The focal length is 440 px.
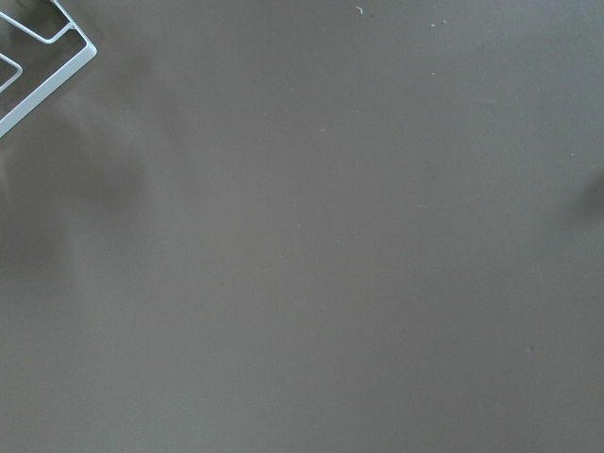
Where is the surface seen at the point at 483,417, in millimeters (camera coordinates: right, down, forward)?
(138, 144, 334)

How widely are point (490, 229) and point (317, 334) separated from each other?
15.9 centimetres

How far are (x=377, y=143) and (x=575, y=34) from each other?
183 millimetres

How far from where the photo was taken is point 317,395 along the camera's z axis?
1.122 feet

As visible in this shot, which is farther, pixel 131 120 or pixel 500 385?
pixel 131 120

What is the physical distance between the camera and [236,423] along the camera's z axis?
13.54 inches

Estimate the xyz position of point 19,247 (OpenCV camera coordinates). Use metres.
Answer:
(-0.237, 0.016, 0.366)

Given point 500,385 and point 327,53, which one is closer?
point 500,385

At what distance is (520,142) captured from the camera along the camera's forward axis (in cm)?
34.9

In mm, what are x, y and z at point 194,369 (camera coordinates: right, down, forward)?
(-86, 112, 349)

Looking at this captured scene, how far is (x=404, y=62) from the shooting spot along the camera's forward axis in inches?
14.15

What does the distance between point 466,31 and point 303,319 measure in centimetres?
26.9

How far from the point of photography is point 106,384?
35.2 cm

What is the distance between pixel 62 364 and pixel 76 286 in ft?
0.210

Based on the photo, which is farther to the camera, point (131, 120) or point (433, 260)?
point (131, 120)

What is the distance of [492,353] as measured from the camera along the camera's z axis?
33.7cm

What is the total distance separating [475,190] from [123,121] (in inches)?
11.60

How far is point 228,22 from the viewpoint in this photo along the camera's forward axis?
371 mm

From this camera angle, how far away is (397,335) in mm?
342

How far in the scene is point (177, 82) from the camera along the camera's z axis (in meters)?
0.370

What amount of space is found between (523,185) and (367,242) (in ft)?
0.427
